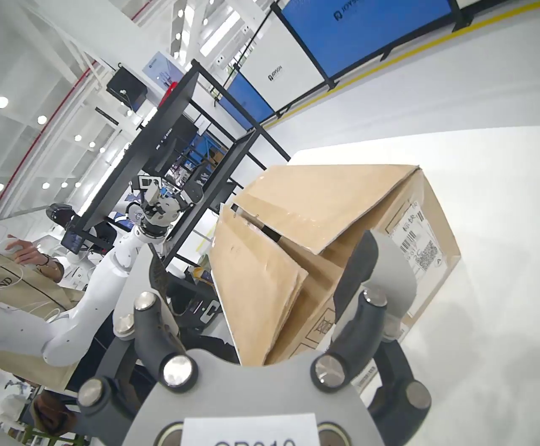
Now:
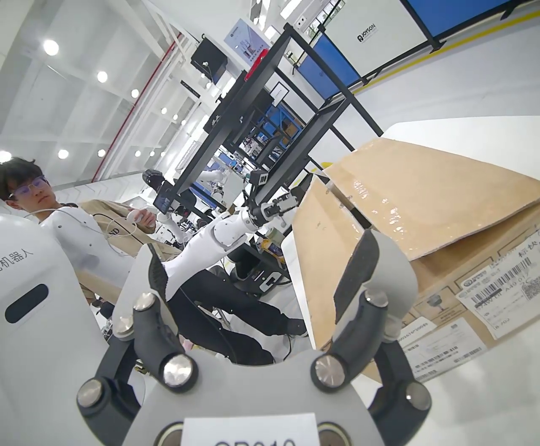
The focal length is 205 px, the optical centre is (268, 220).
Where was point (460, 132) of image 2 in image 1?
[343, 154]
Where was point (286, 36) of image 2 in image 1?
[194, 71]
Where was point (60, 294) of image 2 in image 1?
out of view
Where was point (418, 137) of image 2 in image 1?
[315, 160]
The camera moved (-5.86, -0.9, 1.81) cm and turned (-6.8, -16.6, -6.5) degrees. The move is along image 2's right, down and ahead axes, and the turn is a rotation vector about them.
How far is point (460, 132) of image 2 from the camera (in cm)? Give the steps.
Match in image 1: (343, 154)
Lens distortion: too large to triangulate
Estimated depth ≈ 43.3 cm
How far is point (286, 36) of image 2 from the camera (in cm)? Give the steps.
Match in image 1: (194, 71)
Lens distortion: too large to triangulate
Estimated depth ≈ 68.4 cm
